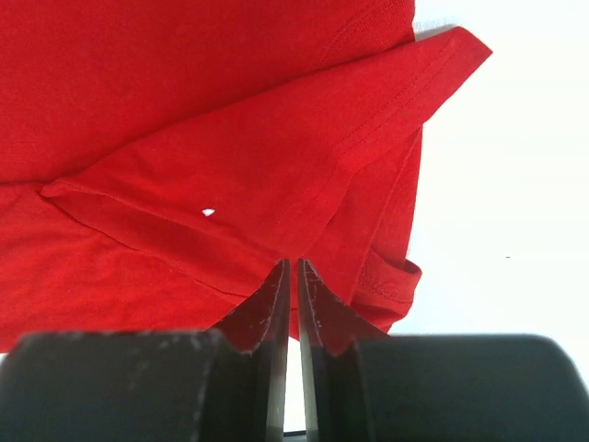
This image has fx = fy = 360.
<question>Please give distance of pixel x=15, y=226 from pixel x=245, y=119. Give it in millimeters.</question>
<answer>approx. 142 mm</answer>
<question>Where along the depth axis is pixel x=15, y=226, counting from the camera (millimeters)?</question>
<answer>approx. 193 mm</answer>
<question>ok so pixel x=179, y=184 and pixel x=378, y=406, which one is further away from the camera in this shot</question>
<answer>pixel x=179, y=184</answer>
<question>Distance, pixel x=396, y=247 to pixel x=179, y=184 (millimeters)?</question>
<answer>approx. 128 mm</answer>
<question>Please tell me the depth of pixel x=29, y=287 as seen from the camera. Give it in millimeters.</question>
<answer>approx. 213 mm</answer>
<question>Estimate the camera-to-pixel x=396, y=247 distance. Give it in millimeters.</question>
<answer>approx. 210 mm</answer>
